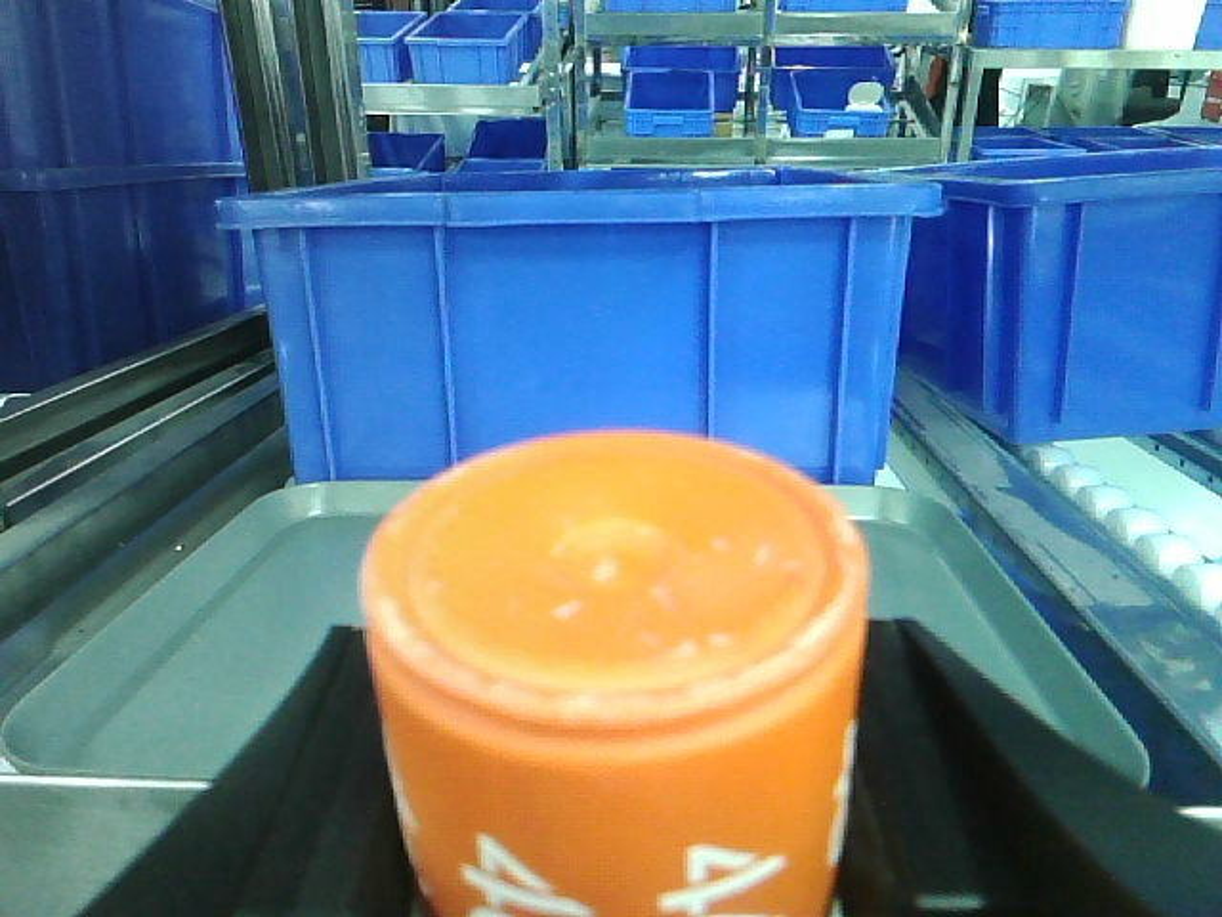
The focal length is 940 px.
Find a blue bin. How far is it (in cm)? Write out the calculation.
Location: (440, 342)
Opposite edges: (271, 324), (896, 326)
Apparent size = sqrt((896 - 271)^2 + (326 - 324)^2) = 625 px
Actual size ≈ 32.1 cm
Distance from the camera = focal length * actual size / apparent size = 940 * 32.1 / 625 = 48.3 cm
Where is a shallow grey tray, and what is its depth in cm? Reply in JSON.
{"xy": [163, 696], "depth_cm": 34.9}
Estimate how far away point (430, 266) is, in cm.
47.7
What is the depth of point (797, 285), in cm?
47.6
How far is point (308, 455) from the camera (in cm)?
51.8
